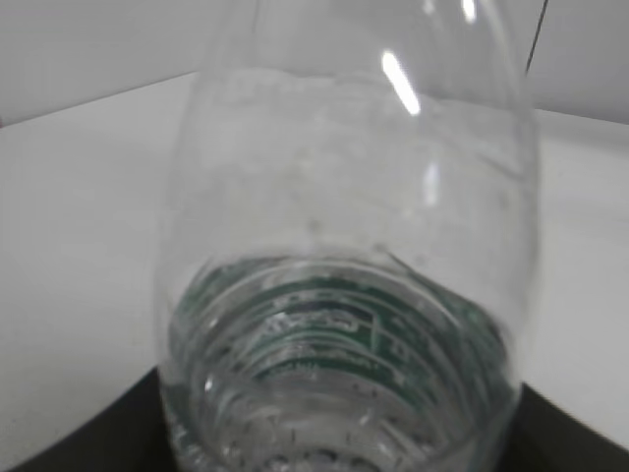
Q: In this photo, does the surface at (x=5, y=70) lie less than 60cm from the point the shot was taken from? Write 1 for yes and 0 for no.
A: 1
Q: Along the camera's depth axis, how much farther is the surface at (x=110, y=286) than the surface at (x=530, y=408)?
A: 16.3cm
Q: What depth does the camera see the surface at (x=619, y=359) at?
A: 22.8cm
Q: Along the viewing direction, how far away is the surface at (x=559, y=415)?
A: 8.0cm
